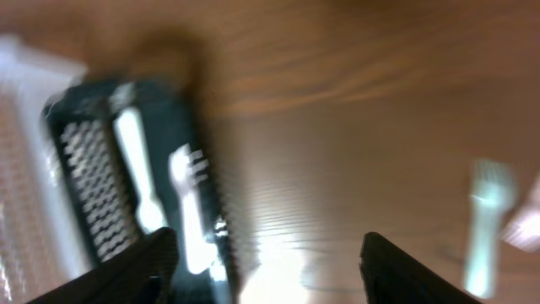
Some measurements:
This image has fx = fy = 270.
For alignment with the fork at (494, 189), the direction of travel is right.
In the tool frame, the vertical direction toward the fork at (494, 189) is down.
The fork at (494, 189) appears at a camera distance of 30 centimeters.
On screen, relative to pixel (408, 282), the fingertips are higher.
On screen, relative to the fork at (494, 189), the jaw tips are lower.
